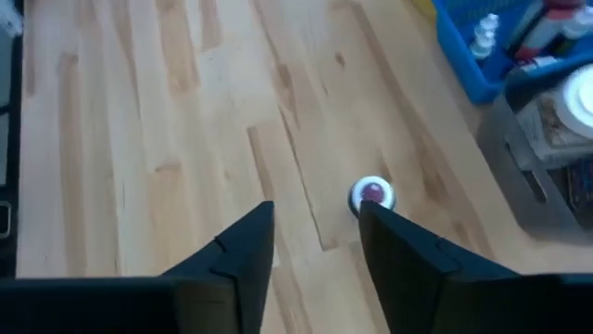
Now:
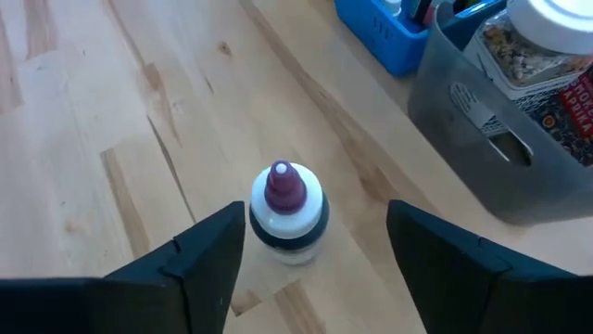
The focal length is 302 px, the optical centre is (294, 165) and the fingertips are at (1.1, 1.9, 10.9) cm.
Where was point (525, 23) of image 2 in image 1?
[562, 111]
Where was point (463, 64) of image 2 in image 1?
[513, 124]
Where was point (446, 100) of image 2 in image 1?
[501, 140]
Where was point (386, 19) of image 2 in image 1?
[472, 65]
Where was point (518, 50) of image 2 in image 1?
[557, 124]
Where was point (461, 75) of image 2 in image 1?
[511, 131]
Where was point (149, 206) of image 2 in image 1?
[276, 170]
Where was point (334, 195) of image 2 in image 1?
[400, 187]
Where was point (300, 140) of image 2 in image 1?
[385, 142]
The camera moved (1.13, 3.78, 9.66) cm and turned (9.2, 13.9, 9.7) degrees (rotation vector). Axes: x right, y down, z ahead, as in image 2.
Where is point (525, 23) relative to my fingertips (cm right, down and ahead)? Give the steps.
Match in image 1: (562, 111)
Lens distortion: small
With the camera's turn undone = (562, 111) rotated by (-9.2, -13.9, -9.7) degrees = (442, 133)
Shift in y = 133 - 23 = 110 px
Pixels from centre = 133 - 165 = -32 px
Depth = (focal length * move down - pixels from centre * move ahead) / shift = (302 * 3.78 - (-32) * 9.66) / 110 = (1141.56 - (-309.12)) / 110 = 1450.68 / 110 = 13.2 cm
Right of the camera ≈ 10.3 cm
Down from the camera ≈ -6.3 cm
Offset = (right, down, depth) - fingertips = (10.3, -6.3, 13.2) - (1.1, 1.9, 10.9) = (9.2, -8.2, 2.3) cm
Is that point where the fingertips would close? no
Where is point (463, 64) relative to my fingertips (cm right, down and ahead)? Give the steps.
Match in image 1: (513, 124)
Lens distortion: small
With the camera's turn undone = (513, 124) rotated by (-9.2, -13.9, -9.7) degrees = (410, 149)
Shift in y = 149 - 64 = 85 px
Pixels from centre = 149 - 165 = -16 px
Depth = (focal length * move down - pixels from centre * move ahead) / shift = (302 * 3.78 - (-16) * 9.66) / 85 = (1141.56 - (-154.56)) / 85 = 1296.12 / 85 = 15.2 cm
Right of the camera ≈ 8.6 cm
Down from the camera ≈ -5.2 cm
Offset = (right, down, depth) - fingertips = (8.6, -5.2, 15.2) - (1.1, 1.9, 10.9) = (7.5, -7.1, 4.3) cm
Is that point where the fingertips would close? no
